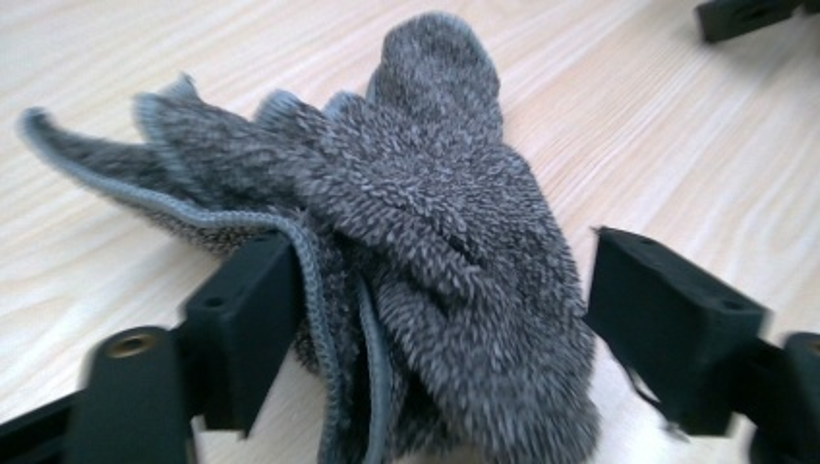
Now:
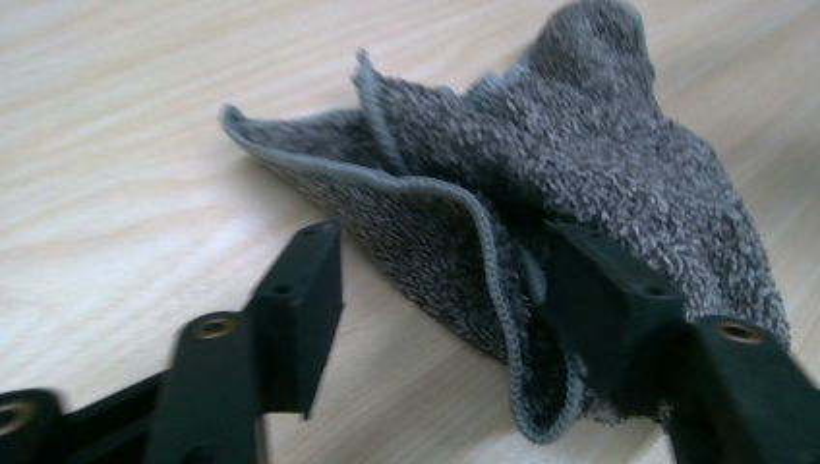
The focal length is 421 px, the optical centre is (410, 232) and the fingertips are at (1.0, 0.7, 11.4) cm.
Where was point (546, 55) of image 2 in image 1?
[382, 80]
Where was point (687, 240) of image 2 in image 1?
[490, 258]
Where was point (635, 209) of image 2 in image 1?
[424, 230]
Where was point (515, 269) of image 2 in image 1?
[346, 301]
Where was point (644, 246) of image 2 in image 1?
[433, 269]
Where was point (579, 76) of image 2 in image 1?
[408, 101]
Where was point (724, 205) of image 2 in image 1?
[528, 220]
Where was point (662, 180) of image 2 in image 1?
[463, 197]
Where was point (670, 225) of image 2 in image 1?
[470, 243]
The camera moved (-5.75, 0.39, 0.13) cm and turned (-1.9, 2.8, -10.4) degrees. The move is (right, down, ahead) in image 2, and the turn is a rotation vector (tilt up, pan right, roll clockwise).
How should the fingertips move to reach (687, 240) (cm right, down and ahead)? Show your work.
Same point in image 1: (490, 258)
Lens distortion: small
Corrected for the turn = (490, 258) rotated by (1.9, -2.8, 10.4) degrees = (464, 256)
Disparity in x = 464 - 687 = -223 px
Pixels from centre = 464 - 410 = 54 px
Depth = (focal length * move right - pixels from centre * move ahead) / disparity = (421 * (-5.75) - 54 * 0.13) / (-223) = (-2420.75 - 7.02) / (-223) = -2427.77 / (-223) = 10.9 cm
Right of the camera = (x - centre x) * depth / focal length = (687 - 410) * 10.9 / 421 = 7.2 cm
Down from the camera = (y - centre y) * depth / focal length = (240 - 232) * 10.9 / 421 = 0.2 cm
Offset = (right, down, depth) - fingertips = (7.2, 0.2, 10.9) - (1.0, 0.7, 11.4) = (6.2, -0.5, -0.5) cm
Between the fingers? no
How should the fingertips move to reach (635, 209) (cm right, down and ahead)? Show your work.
Same point in image 1: (424, 230)
Lens distortion: small
Corrected for the turn = (424, 230) rotated by (1.9, -2.8, 10.4) degrees = (405, 217)
Disparity in x = 405 - 635 = -230 px
Pixels from centre = 405 - 410 = -5 px
Depth = (focal length * move right - pixels from centre * move ahead) / disparity = (421 * (-5.75) - (-5) * 0.13) / (-230) = (-2420.75 - (-0.65)) / (-230) = -2420.1 / (-230) = 10.5 cm
Right of the camera = (x - centre x) * depth / focal length = (635 - 410) * 10.5 / 421 = 5.6 cm
Down from the camera = (y - centre y) * depth / focal length = (209 - 232) * 10.5 / 421 = -0.6 cm
Offset = (right, down, depth) - fingertips = (5.6, -0.6, 10.5) - (1.0, 0.7, 11.4) = (4.6, -1.3, -0.9) cm
Between the fingers? maybe
